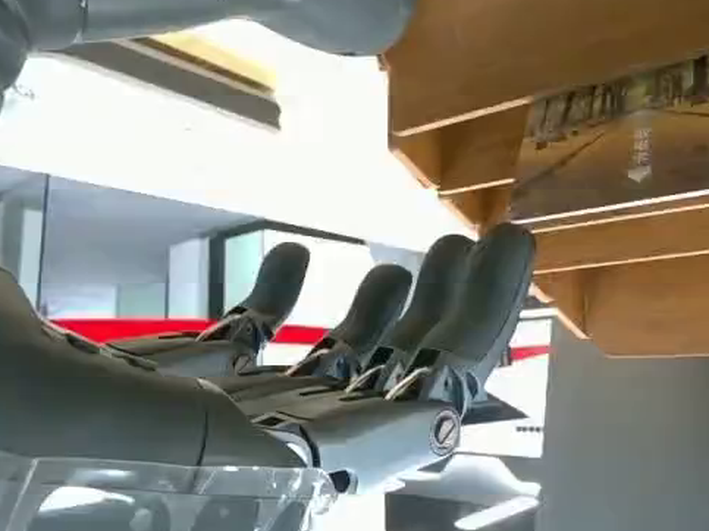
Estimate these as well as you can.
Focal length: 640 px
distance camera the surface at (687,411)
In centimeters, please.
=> 28.3 cm
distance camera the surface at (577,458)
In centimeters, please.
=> 31.7 cm
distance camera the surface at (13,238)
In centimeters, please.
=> 311.6 cm
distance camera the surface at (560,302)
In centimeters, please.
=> 23.7 cm
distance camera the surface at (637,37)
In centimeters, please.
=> 12.8 cm
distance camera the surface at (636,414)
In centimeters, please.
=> 30.1 cm
